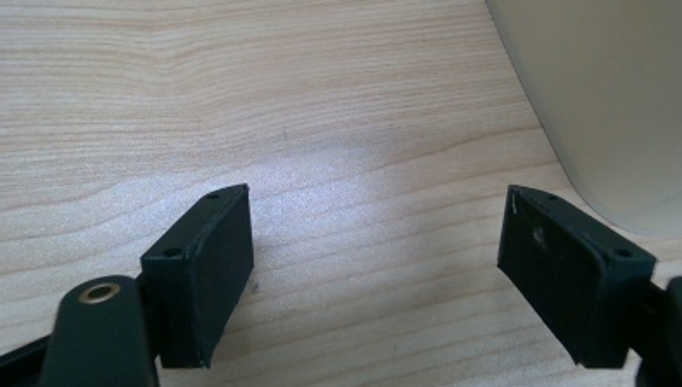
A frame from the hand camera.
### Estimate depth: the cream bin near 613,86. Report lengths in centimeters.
11.2

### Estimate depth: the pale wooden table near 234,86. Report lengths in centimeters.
13.2

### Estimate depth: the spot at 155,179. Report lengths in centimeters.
11.4

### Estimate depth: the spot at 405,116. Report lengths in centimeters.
13.5

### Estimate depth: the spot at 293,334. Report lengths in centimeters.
10.1

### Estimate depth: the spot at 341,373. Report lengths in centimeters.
9.9

